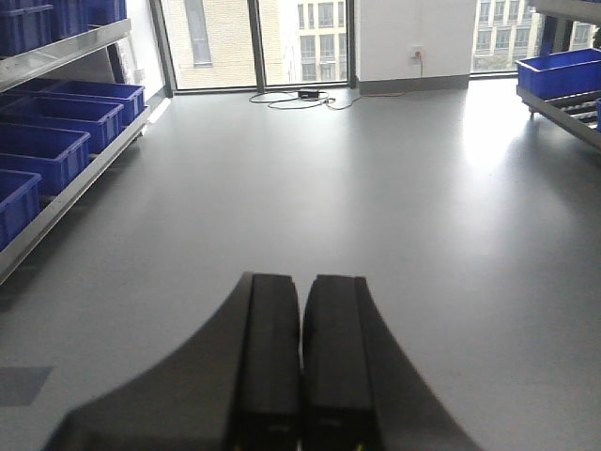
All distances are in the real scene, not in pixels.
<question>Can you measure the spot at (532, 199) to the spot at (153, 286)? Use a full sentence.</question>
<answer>The estimated distance from the spot at (153, 286) to the spot at (532, 199) is 1.60 metres.</answer>
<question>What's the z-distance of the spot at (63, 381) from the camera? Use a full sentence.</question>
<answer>From the look of it, the spot at (63, 381) is 1.30 metres from the camera.</answer>
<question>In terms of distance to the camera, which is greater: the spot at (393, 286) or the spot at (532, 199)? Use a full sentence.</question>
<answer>Between the spot at (393, 286) and the spot at (532, 199), the one lying at greater depth is the spot at (532, 199).</answer>
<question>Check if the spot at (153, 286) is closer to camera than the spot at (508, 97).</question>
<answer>Yes.</answer>
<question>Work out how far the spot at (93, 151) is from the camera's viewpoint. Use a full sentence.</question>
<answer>The estimated depth of the spot at (93, 151) from the camera is 2.39 metres.</answer>
